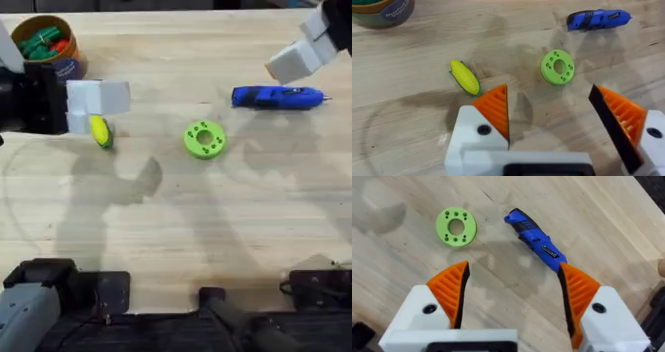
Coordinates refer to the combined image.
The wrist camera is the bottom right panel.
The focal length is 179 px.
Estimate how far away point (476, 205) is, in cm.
42.8
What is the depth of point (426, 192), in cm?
40.5
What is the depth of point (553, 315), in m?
0.495
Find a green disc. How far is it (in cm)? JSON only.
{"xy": [456, 227], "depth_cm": 41.9}
